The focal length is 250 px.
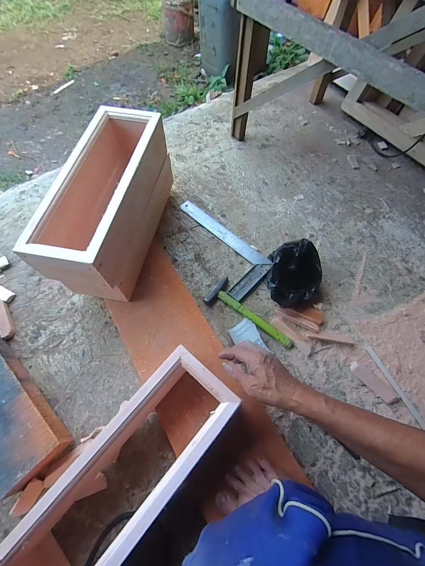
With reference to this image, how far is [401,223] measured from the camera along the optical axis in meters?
0.78

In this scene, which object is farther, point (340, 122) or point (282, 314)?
point (340, 122)

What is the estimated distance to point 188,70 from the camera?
1367mm

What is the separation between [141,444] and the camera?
20.94 inches

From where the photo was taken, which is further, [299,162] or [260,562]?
[299,162]

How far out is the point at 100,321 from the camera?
650 mm

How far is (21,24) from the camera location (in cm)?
166.7

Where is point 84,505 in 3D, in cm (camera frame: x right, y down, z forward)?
(-24.9, 43.2, 49.4)

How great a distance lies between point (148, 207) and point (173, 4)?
1.50m

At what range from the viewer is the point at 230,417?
0.43 metres

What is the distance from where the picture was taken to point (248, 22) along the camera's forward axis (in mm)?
671

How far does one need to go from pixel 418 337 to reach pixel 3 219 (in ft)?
3.94

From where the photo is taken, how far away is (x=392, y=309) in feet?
2.16

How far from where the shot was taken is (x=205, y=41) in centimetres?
120.5

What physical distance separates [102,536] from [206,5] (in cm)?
176.9

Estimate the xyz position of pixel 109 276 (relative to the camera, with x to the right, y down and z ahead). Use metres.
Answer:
(-0.205, -0.013, 0.508)

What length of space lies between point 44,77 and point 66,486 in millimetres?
1932

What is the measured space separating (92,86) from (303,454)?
174.9cm

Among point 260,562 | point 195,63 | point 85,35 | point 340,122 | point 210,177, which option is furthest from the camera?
point 85,35

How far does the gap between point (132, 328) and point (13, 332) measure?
30.1 cm

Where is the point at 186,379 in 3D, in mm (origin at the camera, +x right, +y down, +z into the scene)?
(-57, 212, 557)

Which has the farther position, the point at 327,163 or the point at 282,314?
the point at 327,163

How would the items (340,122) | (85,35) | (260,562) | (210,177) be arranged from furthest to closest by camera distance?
(85,35)
(340,122)
(210,177)
(260,562)
